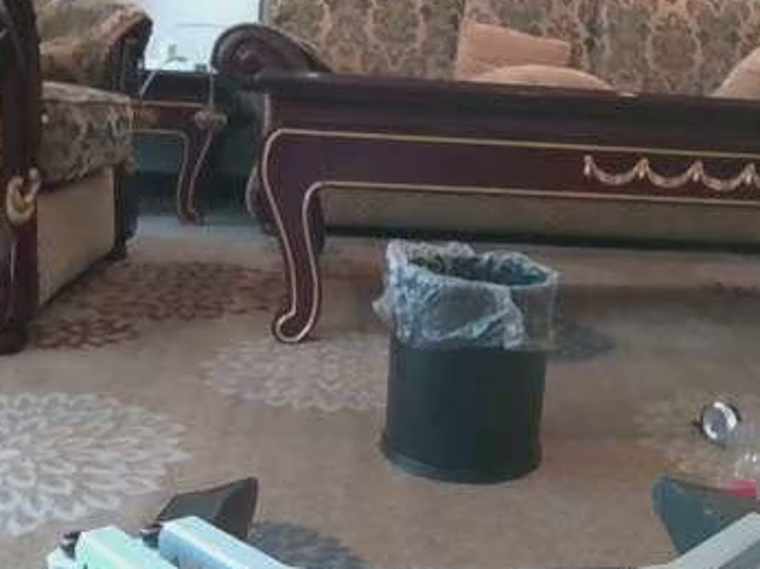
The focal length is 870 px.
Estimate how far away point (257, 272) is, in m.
2.301
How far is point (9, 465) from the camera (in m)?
1.096
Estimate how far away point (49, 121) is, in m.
1.603
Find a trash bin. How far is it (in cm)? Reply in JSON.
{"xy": [465, 314], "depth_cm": 107.6}
